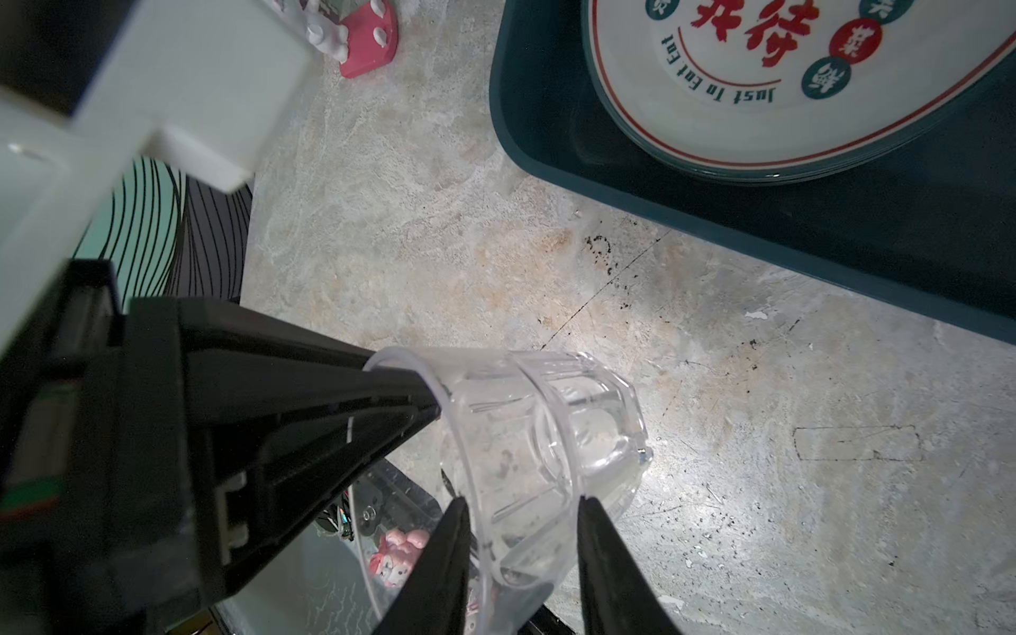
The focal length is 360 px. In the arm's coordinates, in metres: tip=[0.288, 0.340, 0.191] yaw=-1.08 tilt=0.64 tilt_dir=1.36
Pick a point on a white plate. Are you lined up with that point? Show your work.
White plate: at (742, 109)
Spot straight below the gripper: (645, 371)
Gap right in the image ≈ 0.052 m
Gap up in the image ≈ 0.144 m
Image right, in the arm's axes = (cos(yaw), sin(yaw)) = (cos(-1.08), sin(-1.08)) = (0.471, -0.882)
Image up, in the arm's axes = (-sin(yaw), cos(yaw)) = (0.882, 0.471)
Move = gap right · image right + gap up · image up = 0.052 · (0.471, -0.882) + 0.144 · (0.882, 0.471) = (0.151, 0.022) m
New position = tip + move = (0.288, 0.340) + (0.151, 0.022) = (0.439, 0.362) m
Length of the move = √(0.151² + 0.022²) = 0.153 m
Lined up (within 0.02 m)? 0.153 ≥ 0.02, so no
